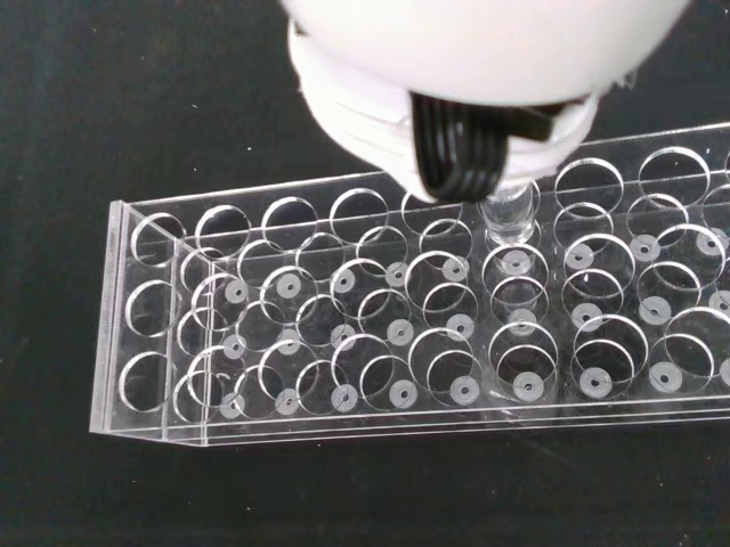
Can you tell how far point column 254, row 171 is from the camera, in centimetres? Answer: 32.0
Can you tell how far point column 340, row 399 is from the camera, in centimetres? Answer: 27.7
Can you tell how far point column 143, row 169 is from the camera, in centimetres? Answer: 33.4
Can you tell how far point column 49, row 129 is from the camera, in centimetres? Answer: 35.5
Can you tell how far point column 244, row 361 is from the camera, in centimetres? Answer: 28.9
